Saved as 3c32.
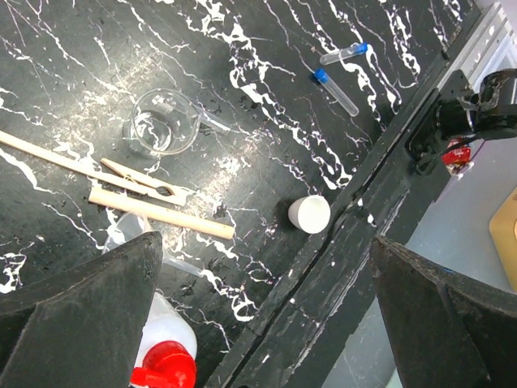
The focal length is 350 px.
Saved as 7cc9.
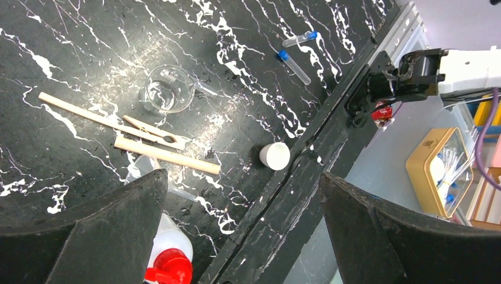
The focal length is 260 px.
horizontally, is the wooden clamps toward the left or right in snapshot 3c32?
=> left
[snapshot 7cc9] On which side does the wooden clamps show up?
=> left
